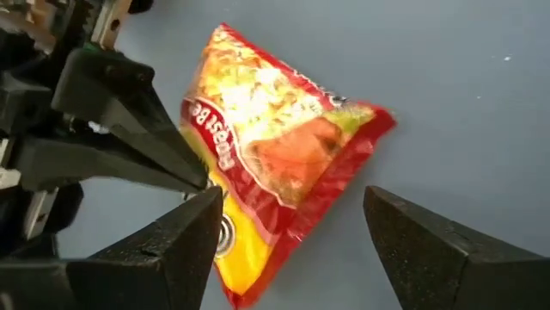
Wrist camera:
Prompt: From this vantage point, how far off is point [433, 40] in inches? Round it.
Response: 5 inches

Prompt: What's the distance from my viewpoint to point [258, 270] in inches? Round it.
Response: 5 inches

Prompt: How far is it from point [433, 40] over to point [188, 151] in inches? Round it.
Response: 5 inches

Prompt: camera distance: point [283, 270] less than point [522, 50]?
Response: Nope

Prompt: Please report the distance between the lens and point [188, 151]. Answer in inches. Round it.
Response: 6 inches

Prompt: I want to know how far point [229, 139] is from the camera. Answer in inches. Round it.
Response: 6 inches

Prompt: the camera and point [174, 293] less than 1 inch apart?
Response: Nope

